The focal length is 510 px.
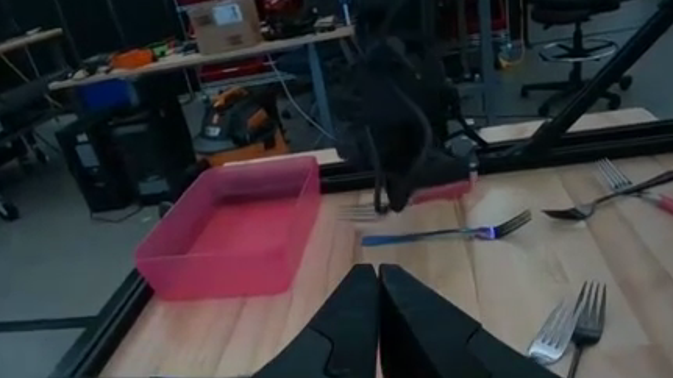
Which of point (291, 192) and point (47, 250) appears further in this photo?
point (47, 250)

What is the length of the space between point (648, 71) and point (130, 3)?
374.4 centimetres

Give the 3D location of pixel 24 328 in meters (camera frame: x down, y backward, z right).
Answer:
(0.599, -2.139, -1.337)

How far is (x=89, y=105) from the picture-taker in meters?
3.14

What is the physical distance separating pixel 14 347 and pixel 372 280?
7.950 feet

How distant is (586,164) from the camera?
0.70m

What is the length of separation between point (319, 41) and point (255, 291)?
2.24m

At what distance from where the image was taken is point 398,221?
26.37 inches

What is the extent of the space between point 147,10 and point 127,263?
7.811 feet

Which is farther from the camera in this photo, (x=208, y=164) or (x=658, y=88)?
(x=658, y=88)

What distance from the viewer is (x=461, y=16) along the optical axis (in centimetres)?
310.0

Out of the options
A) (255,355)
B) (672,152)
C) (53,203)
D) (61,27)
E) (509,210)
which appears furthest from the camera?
(61,27)

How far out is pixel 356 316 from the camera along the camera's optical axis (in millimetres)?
77

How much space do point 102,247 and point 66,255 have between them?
0.19 m

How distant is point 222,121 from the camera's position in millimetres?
2385

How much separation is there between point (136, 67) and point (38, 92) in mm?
1232

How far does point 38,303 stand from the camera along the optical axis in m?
2.30

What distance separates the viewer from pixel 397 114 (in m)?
0.49

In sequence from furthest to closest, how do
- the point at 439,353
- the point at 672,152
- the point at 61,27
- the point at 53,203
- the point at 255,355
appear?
1. the point at 61,27
2. the point at 53,203
3. the point at 672,152
4. the point at 255,355
5. the point at 439,353

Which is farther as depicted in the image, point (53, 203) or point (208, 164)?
point (53, 203)

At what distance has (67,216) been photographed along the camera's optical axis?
3.11m

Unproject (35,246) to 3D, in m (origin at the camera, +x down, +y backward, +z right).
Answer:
(0.323, -2.839, -1.701)

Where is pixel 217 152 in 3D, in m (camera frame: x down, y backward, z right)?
(-0.170, -2.377, -0.554)
